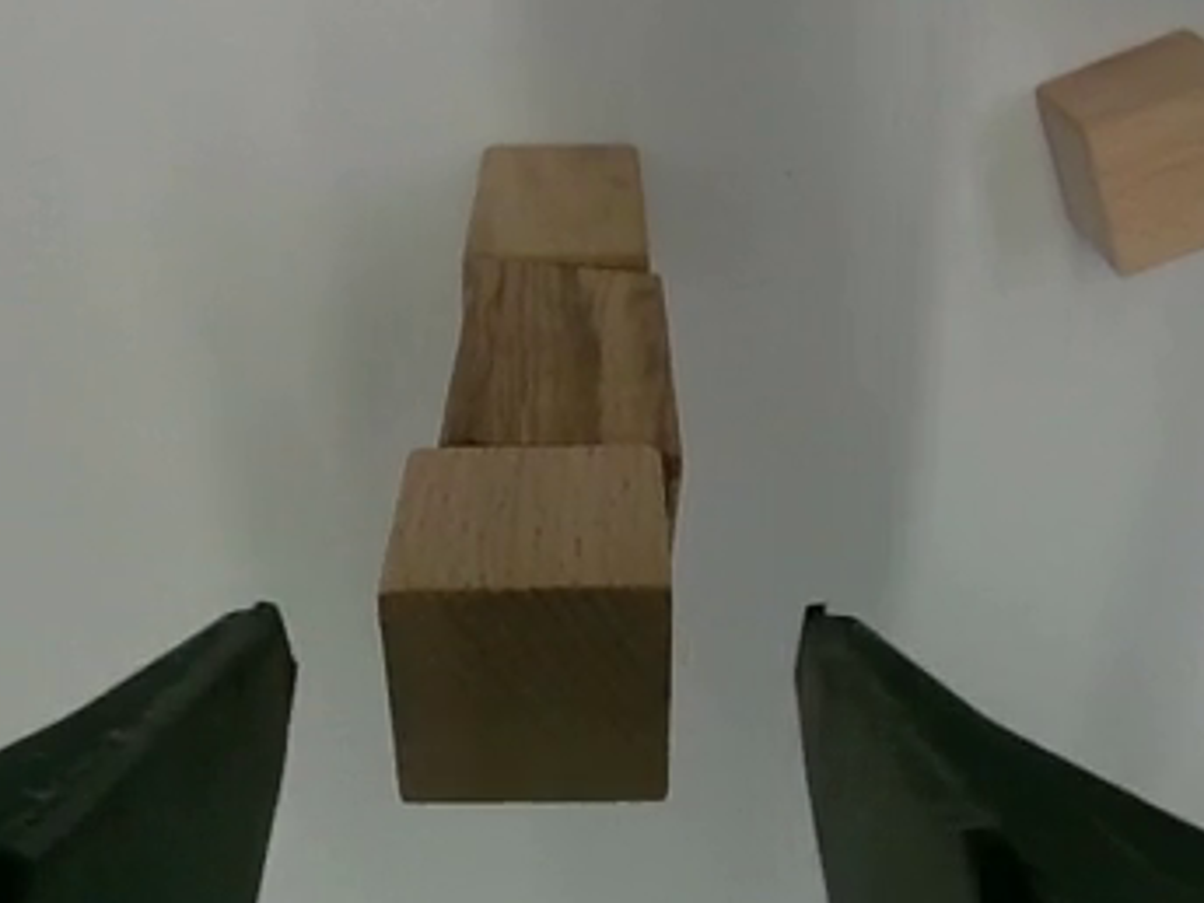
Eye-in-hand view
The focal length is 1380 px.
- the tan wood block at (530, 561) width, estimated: 3 centimeters
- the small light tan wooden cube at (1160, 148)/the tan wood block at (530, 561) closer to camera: the tan wood block
